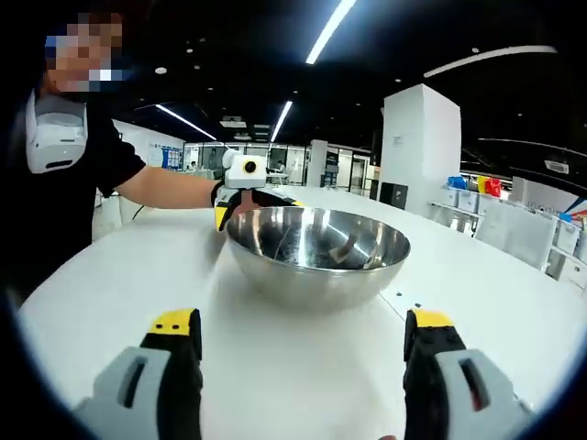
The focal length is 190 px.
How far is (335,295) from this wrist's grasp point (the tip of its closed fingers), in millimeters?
21

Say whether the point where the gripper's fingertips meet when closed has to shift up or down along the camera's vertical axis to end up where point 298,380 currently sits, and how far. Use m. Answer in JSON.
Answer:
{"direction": "down", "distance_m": 0.073}

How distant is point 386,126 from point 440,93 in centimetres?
128.4

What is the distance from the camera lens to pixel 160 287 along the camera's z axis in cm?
19.9

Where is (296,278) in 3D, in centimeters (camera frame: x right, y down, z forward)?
(-0.5, 4.2, 13.8)

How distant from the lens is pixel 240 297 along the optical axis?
21.8 centimetres

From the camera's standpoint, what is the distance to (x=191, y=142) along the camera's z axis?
5783 millimetres

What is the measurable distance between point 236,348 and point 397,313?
0.189 metres

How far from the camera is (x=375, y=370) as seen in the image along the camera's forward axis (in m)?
0.124

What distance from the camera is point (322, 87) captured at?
3.163m

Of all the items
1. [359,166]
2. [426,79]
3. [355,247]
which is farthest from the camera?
[359,166]

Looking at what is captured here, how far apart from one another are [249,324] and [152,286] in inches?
6.04

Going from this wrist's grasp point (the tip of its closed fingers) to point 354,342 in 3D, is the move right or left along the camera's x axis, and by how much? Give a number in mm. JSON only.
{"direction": "right", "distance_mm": 40}

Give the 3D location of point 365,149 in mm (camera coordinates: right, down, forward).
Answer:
(2013, -2291, 5710)

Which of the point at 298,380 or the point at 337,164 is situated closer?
the point at 298,380

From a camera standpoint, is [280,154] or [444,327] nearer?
[444,327]

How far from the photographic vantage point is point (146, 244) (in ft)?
1.015

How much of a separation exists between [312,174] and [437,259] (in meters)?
5.743

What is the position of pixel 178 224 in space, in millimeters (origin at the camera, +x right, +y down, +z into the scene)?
(-347, 9, 460)

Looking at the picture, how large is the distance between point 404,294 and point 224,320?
24.3cm

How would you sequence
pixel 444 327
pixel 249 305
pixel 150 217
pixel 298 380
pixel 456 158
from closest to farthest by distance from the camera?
pixel 444 327 < pixel 298 380 < pixel 249 305 < pixel 150 217 < pixel 456 158

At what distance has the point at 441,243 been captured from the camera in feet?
1.576

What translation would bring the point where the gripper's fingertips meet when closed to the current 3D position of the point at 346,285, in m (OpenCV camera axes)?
(0.021, -0.007, 0.010)

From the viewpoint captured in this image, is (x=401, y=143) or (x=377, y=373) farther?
(x=401, y=143)

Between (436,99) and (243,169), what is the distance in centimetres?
333.3

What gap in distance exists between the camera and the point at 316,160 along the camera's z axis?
5.826m

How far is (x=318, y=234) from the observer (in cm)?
29.9
